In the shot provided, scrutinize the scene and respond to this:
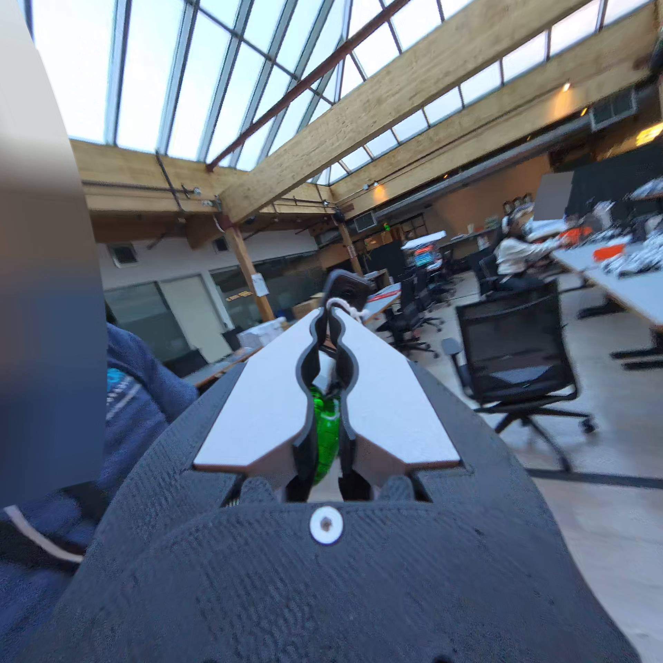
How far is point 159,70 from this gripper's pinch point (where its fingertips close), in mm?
5646

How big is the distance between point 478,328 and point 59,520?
147.9 cm

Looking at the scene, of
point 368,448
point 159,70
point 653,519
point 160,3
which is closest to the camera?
point 368,448

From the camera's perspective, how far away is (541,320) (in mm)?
1302

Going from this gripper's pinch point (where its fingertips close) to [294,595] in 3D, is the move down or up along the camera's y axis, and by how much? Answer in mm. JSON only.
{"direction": "down", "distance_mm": 53}

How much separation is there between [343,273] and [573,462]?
6.134ft

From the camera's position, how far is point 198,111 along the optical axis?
4.611m

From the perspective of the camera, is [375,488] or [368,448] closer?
[368,448]

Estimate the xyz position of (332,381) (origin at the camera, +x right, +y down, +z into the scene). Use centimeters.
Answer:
(0.1, 2.8, 15.8)

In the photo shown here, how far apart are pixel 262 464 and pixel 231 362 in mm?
3593

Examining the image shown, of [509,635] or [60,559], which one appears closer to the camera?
[509,635]

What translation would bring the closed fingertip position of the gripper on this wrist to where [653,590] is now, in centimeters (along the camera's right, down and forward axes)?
(106.8, 87.2, 76.8)

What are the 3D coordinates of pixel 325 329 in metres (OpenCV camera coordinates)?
(-0.003, -0.001, 0.129)

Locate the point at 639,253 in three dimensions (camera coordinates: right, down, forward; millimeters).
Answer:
(1946, -492, 1756)

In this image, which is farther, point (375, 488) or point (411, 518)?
point (375, 488)

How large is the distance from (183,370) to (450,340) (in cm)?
342.8

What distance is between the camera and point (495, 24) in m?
2.796

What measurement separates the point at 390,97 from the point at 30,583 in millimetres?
4529

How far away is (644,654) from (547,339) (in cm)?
106.3

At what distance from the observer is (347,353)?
0.101 m

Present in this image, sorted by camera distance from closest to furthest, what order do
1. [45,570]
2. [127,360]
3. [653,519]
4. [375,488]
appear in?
[375,488], [45,570], [127,360], [653,519]

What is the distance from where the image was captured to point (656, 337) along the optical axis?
200.8 cm

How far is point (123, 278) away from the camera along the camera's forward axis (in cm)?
486.6

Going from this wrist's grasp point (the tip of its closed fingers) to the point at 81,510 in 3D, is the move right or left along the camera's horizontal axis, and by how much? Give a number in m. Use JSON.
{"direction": "left", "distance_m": 0.204}

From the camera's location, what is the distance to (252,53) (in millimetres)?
4517

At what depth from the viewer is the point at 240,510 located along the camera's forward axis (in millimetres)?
52

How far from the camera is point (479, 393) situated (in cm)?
152.7
